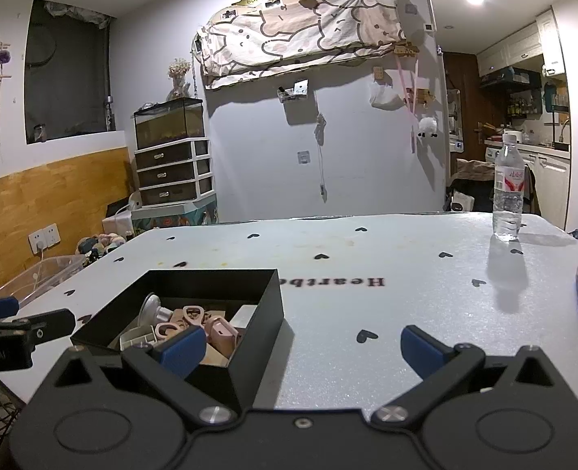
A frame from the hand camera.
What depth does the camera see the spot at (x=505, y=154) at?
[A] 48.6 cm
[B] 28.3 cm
A
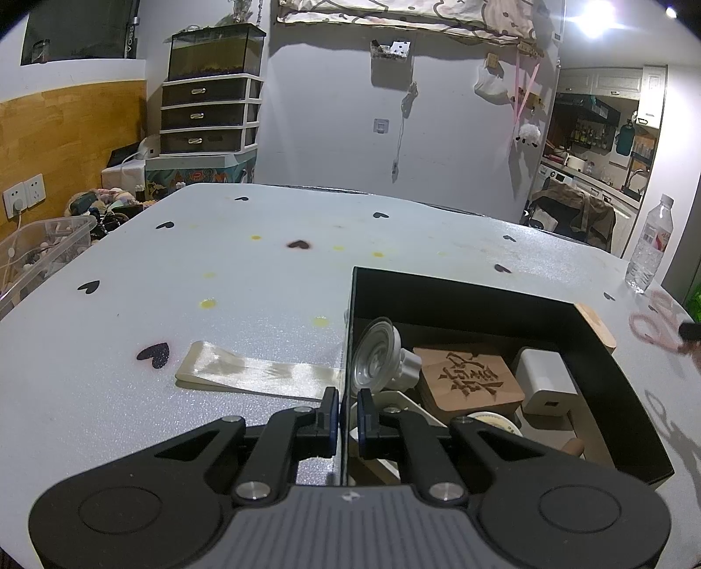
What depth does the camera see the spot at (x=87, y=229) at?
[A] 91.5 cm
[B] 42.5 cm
B
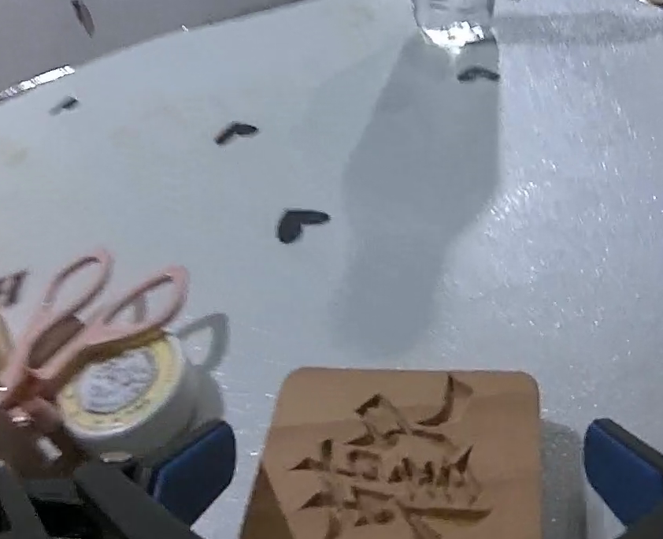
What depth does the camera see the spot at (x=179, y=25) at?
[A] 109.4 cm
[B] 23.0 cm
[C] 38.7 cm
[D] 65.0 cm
A
